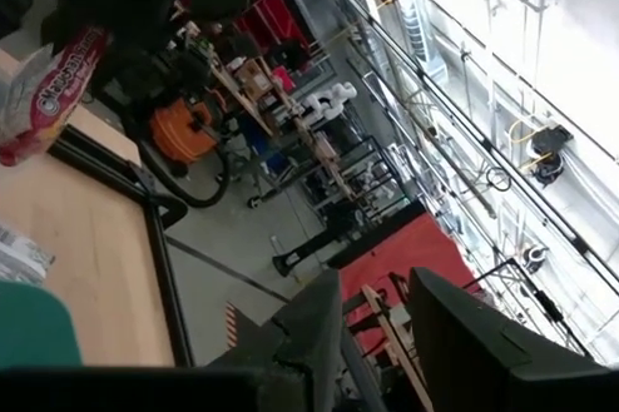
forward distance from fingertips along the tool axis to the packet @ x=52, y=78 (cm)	26.1
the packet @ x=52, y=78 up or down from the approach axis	up
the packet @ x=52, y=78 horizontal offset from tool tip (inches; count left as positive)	9.8
